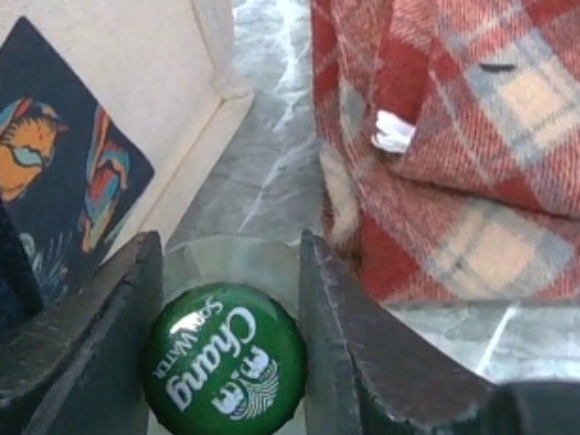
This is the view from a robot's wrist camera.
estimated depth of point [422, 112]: 0.26 m
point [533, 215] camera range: 0.28 m
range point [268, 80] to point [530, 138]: 0.11 m
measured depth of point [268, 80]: 0.31 m
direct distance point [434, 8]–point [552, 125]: 0.06 m
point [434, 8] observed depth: 0.28 m
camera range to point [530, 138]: 0.27 m
